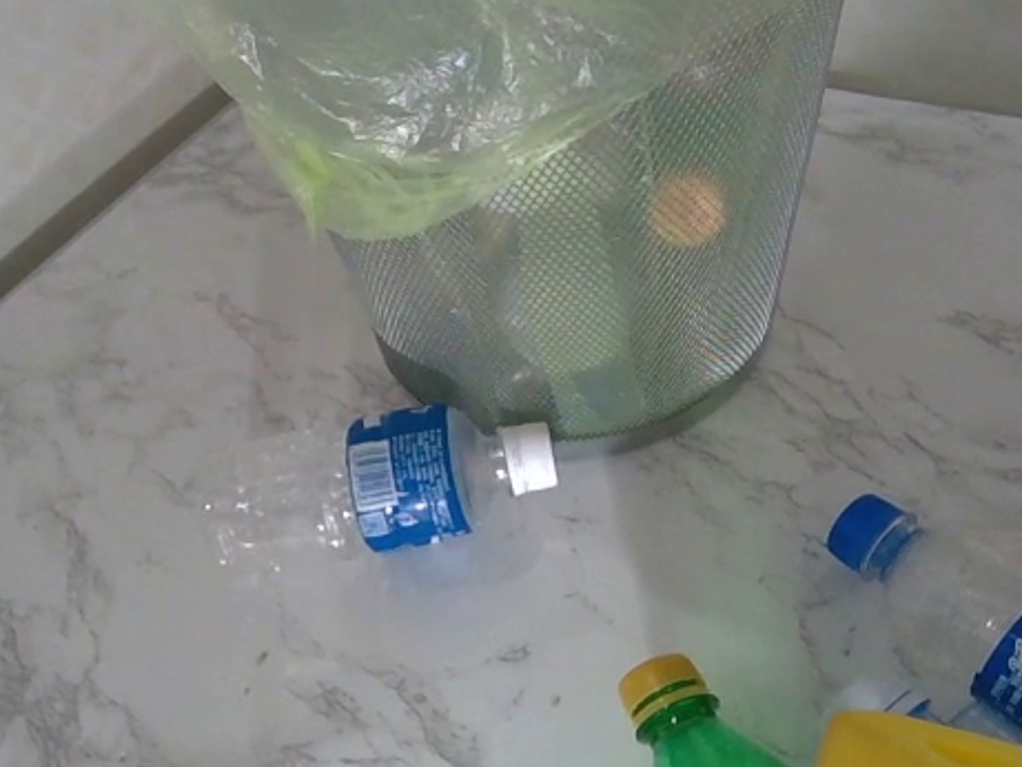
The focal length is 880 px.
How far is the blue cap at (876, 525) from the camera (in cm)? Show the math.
True size: about 3.0 cm
Endpoints: (847, 566), (892, 503)
Apparent size = sqrt((892 - 847)^2 + (566 - 503)^2) = 77 px
Distance = focal length * true size / apparent size = 880 * 3.0 / 77 = 34.3 cm
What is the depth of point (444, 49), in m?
0.244
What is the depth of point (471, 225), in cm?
32.0
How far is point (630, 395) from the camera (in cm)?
39.2
